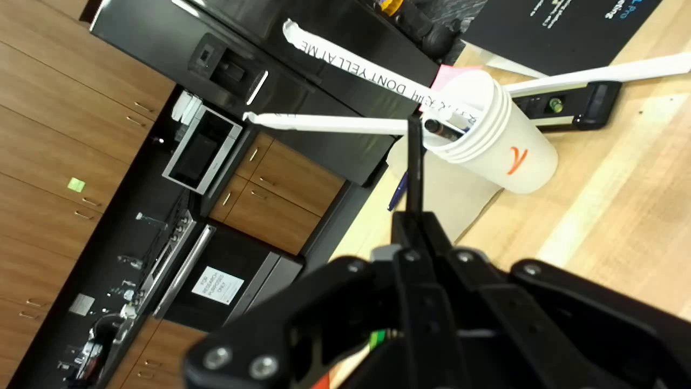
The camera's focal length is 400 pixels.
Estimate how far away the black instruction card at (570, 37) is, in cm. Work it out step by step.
Real size ≈ 18.1 cm
Edge pixels: (462, 37), (630, 37)
Apparent size = 630 - 462 = 168 px
Distance from the camera = focal length * real size / apparent size = 400 * 18.1 / 168 = 43.1 cm
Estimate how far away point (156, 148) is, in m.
2.753
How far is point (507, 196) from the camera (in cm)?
40.9
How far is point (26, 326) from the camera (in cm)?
271.6
